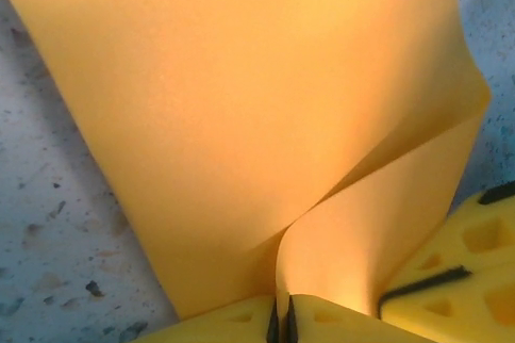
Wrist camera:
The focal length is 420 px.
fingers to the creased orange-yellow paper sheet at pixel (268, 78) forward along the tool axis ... 0.6 in
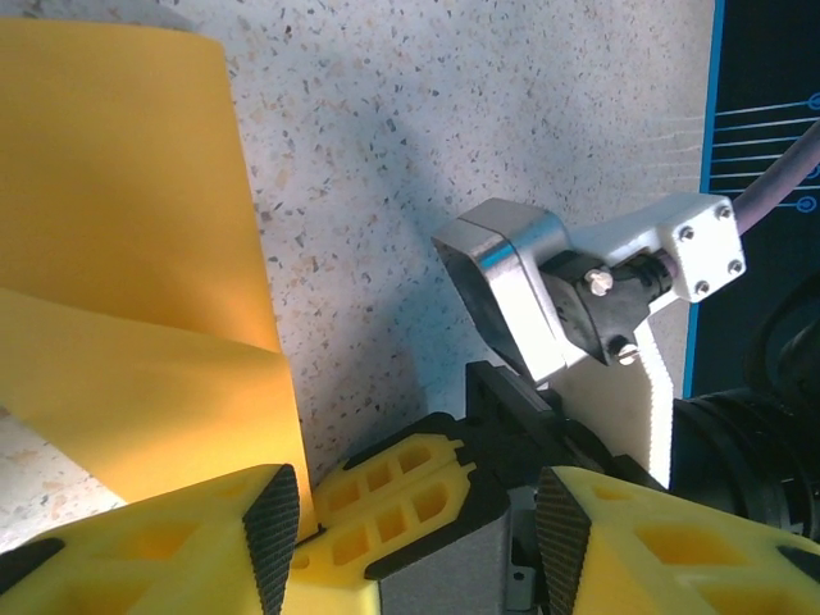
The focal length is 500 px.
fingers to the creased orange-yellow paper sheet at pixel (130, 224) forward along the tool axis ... 1.3 in
